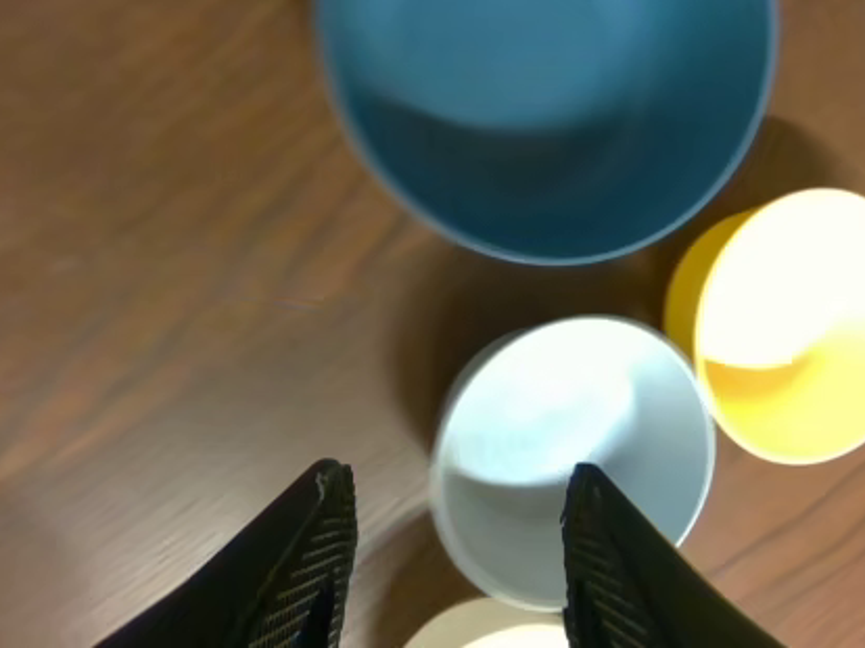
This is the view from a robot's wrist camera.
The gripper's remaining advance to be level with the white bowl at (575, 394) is 7.4 inches.
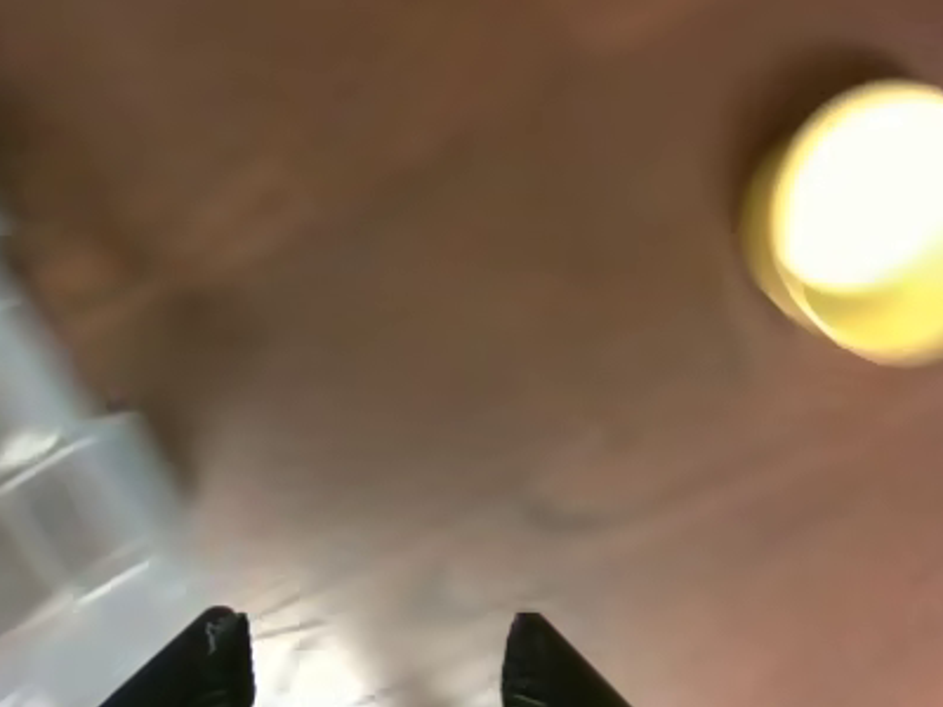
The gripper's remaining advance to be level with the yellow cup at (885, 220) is 12.6 inches.
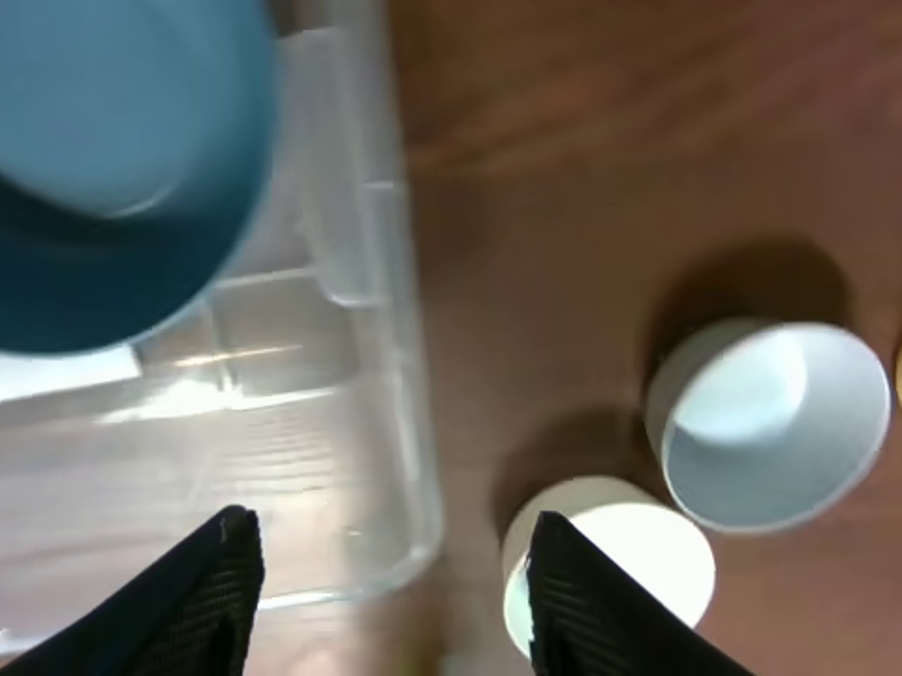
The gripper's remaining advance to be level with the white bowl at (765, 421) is 9.2 inches.
